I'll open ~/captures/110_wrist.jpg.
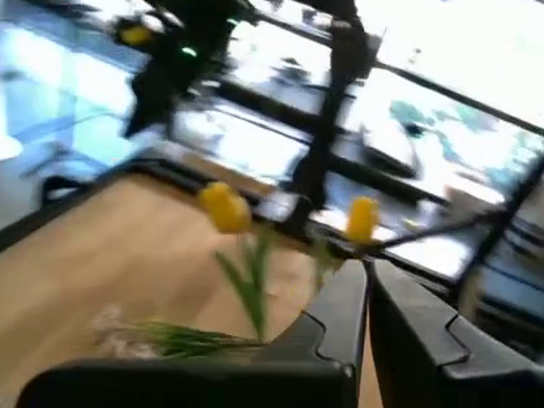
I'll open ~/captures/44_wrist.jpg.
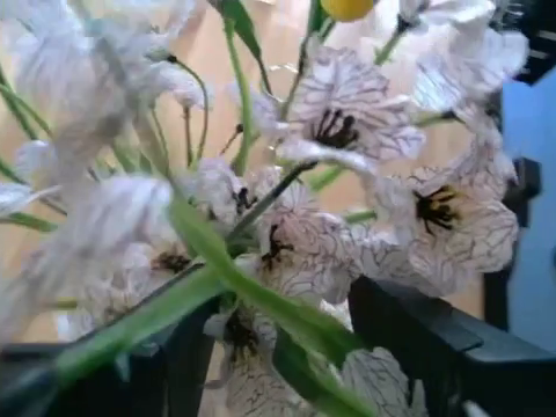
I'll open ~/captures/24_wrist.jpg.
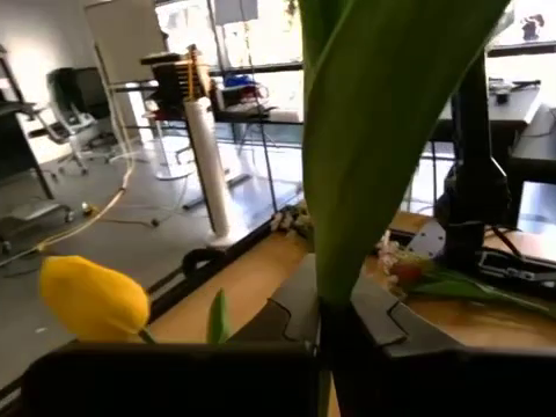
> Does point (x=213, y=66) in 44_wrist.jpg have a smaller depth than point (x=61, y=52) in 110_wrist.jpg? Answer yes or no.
Yes.
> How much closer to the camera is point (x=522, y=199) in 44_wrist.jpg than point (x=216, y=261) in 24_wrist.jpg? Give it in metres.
0.23m.
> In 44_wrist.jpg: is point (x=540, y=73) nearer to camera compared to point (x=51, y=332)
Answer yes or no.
No.
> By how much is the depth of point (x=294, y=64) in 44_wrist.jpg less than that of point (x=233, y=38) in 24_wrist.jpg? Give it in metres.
3.09m.
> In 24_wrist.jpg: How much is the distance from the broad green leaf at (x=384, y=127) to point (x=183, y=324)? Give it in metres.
0.58m.
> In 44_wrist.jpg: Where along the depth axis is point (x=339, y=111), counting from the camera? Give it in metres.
0.11m.
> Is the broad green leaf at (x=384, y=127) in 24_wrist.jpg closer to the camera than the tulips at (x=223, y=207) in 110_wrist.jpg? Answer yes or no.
Yes.
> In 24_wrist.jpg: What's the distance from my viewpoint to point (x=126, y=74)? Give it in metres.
4.12m.
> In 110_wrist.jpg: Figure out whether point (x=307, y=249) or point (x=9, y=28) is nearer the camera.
Point (x=307, y=249).
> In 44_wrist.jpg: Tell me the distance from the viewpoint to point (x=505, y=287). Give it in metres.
0.48m.
